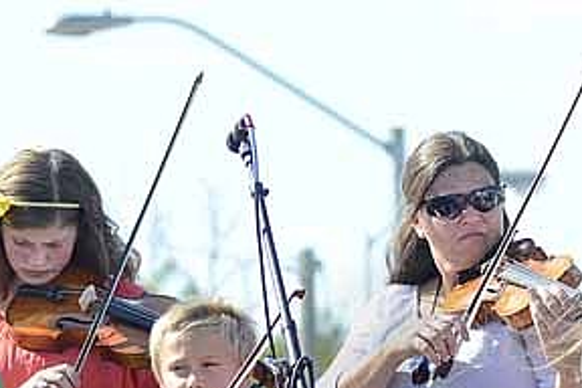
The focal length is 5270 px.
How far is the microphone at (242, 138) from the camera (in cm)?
948.4
